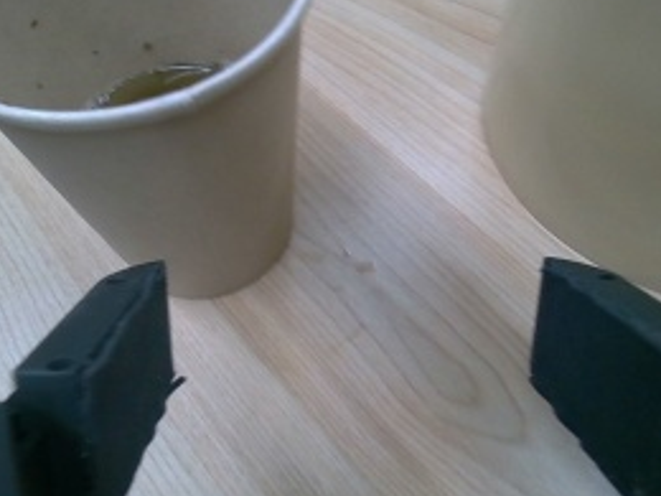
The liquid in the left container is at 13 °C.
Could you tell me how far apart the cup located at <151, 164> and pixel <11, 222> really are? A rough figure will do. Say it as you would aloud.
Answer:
Ten centimetres.
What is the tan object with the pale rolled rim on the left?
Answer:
It is a paper cup with some liquid in it.
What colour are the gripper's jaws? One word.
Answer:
Black
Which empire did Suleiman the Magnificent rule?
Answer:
The Ottoman Empire
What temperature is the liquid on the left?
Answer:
The liquid on the left is at 13 °C.
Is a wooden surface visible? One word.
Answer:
Yes
